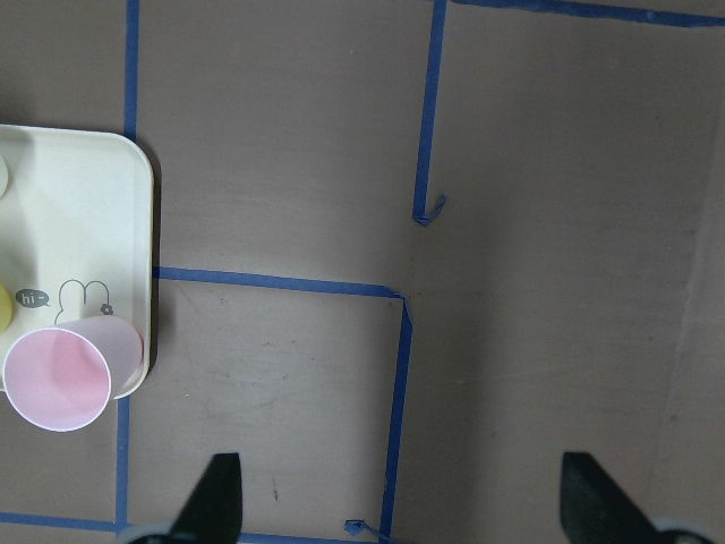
Which way, left or right, is the correct direction to pan the camera to centre the tray located at column 76, row 204? Answer in JSON.
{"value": "left"}
If someone wants the gripper to touch the pale pink plastic cup located at column 64, row 371, which way, right or left, should they move it in the camera's view? Answer in JSON.
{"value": "left"}
